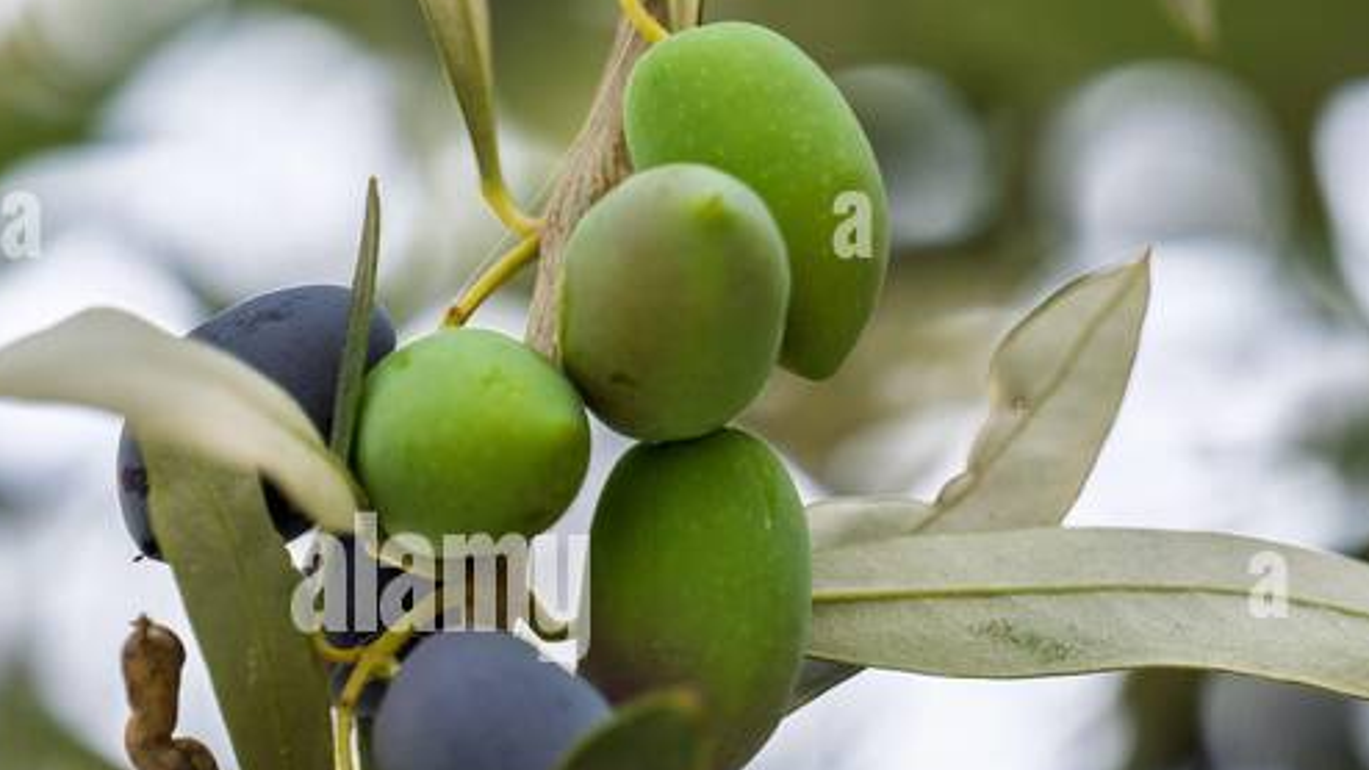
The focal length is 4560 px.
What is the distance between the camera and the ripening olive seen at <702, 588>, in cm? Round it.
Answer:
27cm
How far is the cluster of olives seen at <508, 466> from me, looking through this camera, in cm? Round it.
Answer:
26cm
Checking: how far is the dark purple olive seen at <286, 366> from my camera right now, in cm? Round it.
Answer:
29cm
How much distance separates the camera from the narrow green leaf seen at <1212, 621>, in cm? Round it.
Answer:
28cm
